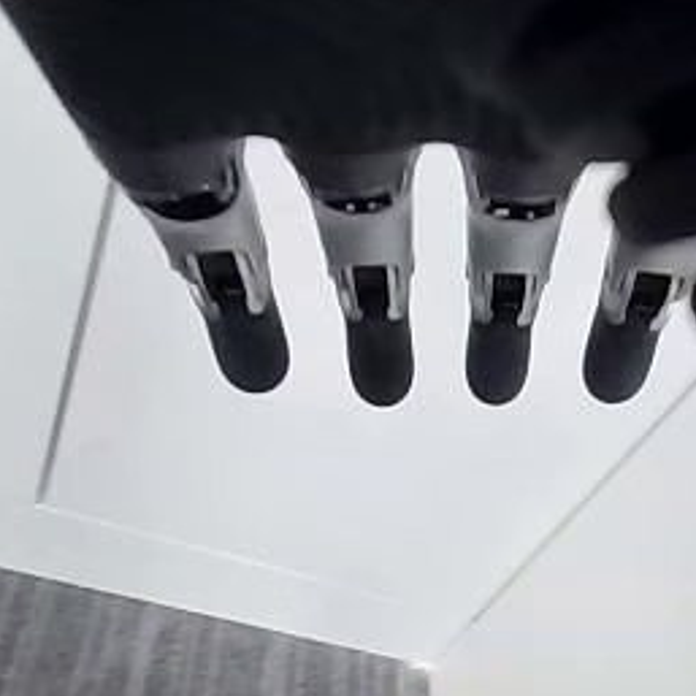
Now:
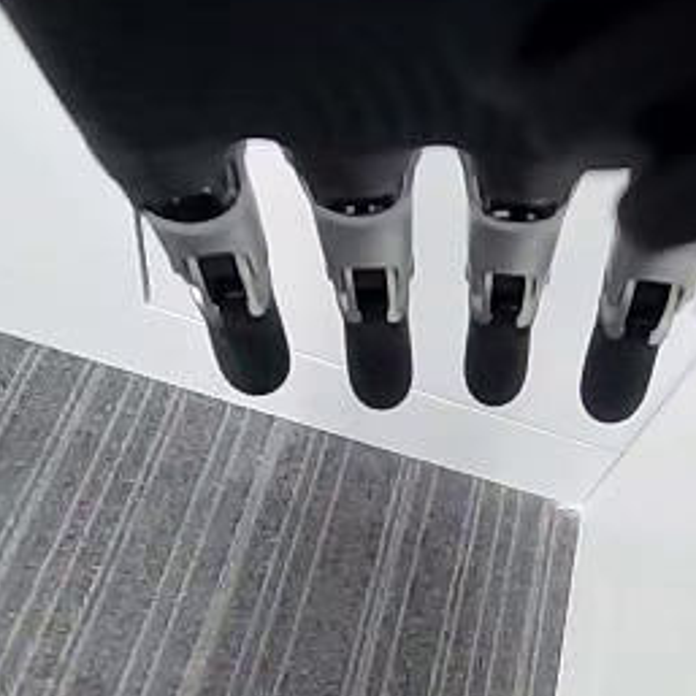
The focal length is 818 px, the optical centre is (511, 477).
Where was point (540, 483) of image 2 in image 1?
[403, 645]
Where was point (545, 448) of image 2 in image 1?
[406, 608]
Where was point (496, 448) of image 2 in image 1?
[361, 614]
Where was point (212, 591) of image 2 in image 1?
out of view
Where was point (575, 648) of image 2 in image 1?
out of view
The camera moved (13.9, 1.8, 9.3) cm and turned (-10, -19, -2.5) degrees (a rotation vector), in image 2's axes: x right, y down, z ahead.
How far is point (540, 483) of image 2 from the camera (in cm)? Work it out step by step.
Match in image 1: (403, 645)
Lens distortion: small
Without the rotation = (403, 645) rotated by (10, 19, 2.5) degrees = (673, 501)
Disparity in x = 673 - 540 = 133 px
Pixels from centre = 673 - 511 = 162 px
Depth = (focal length * move right - pixels from centre * move ahead) / disparity = (818 * 13.9 - 162 * 9.3) / 133 = (11370.2 - 1506.6) / 133 = 9863.6 / 133 = 74.2 cm
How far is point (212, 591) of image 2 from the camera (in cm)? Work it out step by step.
Match in image 1: out of view, so can't triangulate
Depth: about 63.9 cm
